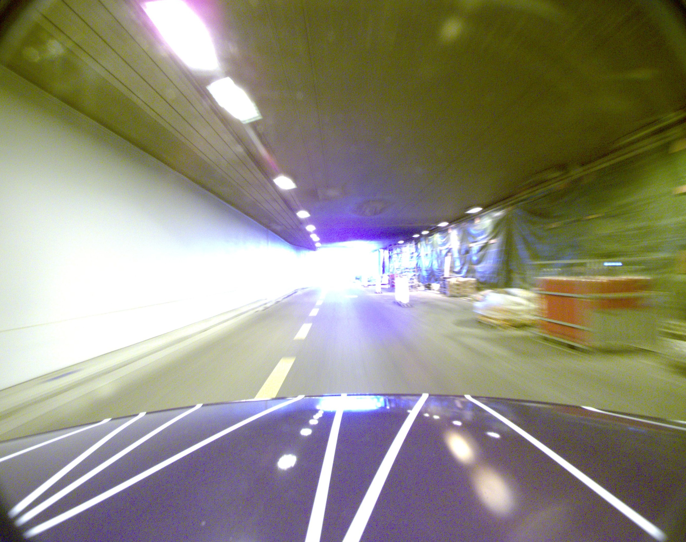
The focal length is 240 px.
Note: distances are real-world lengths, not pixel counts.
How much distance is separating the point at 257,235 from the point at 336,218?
449 centimetres

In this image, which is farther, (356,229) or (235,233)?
(356,229)

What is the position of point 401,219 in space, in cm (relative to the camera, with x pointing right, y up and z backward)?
(320, 302, -1346)

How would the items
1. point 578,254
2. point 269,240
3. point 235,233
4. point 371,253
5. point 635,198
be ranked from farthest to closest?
point 371,253 > point 269,240 > point 235,233 > point 578,254 > point 635,198

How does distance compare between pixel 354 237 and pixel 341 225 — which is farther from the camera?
pixel 354 237

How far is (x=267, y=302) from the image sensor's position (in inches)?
505

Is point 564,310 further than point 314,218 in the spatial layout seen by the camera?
No

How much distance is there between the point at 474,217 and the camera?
42.0 feet

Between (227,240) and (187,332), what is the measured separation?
13.6 feet

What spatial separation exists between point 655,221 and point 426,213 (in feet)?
24.8

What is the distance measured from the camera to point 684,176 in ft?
16.6

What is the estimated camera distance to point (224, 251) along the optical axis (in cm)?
930

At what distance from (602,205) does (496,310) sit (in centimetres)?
446

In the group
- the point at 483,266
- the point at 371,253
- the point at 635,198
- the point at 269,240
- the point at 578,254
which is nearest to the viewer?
the point at 635,198

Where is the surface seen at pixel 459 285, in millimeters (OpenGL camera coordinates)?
(5817, -622, -12207)

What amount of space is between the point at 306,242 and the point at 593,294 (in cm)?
1985

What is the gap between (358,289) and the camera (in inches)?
838

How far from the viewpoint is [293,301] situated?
14.4 m

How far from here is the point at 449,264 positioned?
15593mm

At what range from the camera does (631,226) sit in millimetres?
5982

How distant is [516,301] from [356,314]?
5.10 m

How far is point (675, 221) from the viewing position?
5189mm

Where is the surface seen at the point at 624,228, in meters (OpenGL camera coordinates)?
(7.13, 1.15, -6.13)
